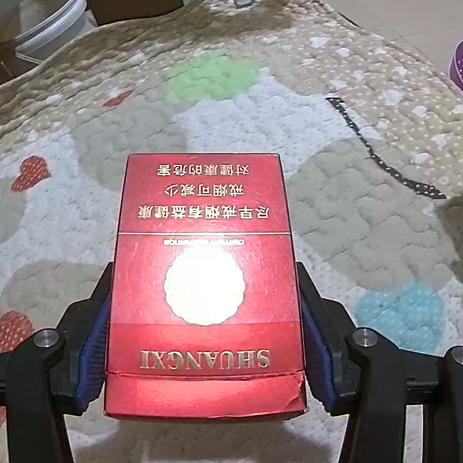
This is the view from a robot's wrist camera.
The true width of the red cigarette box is 52mm.
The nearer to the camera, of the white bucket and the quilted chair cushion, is the quilted chair cushion.
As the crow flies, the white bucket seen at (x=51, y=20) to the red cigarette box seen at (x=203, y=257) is 807mm.
